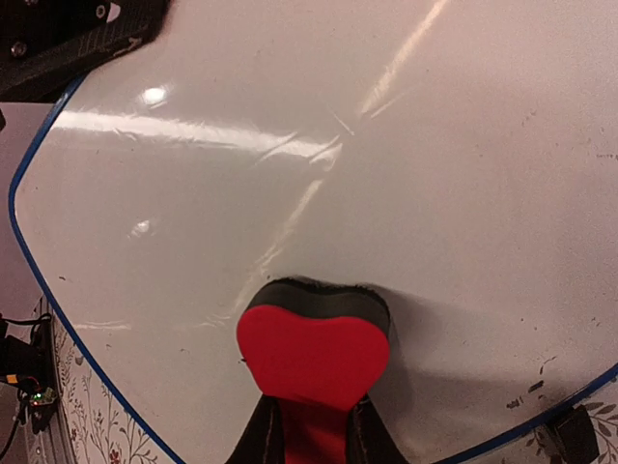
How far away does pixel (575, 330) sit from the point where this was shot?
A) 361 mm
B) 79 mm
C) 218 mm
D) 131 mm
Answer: B
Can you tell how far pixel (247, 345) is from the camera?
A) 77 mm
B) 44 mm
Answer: A
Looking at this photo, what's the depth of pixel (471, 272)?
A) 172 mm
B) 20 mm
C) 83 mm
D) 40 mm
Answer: C
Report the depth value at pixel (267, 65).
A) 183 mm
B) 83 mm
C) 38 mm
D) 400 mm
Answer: B
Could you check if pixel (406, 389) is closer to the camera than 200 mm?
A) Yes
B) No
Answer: A
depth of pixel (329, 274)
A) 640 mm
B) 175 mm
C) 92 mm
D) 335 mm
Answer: C
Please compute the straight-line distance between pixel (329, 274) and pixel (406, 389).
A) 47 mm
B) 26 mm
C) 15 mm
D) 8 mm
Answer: A
